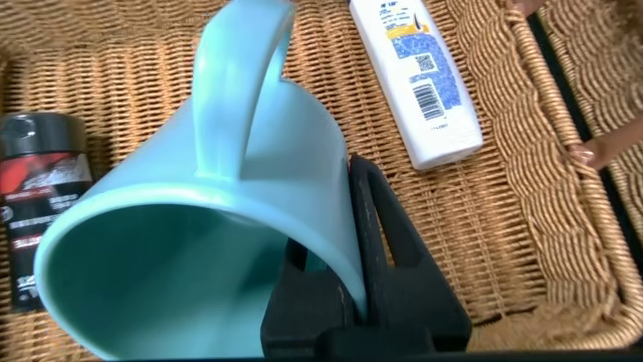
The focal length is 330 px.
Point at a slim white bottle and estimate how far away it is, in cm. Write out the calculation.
Location: (414, 64)
Edges: (382, 89), (452, 60)
Size in the image = √((452 − 382)² + (89 − 60)²) = 76 px
Physical size ≈ 5.6 cm
Depth = focal length × physical size ÷ size in the image = 330 × 5.6 ÷ 76 = 24.3 cm
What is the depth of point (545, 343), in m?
0.167
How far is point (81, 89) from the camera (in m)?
0.267
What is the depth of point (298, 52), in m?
0.275
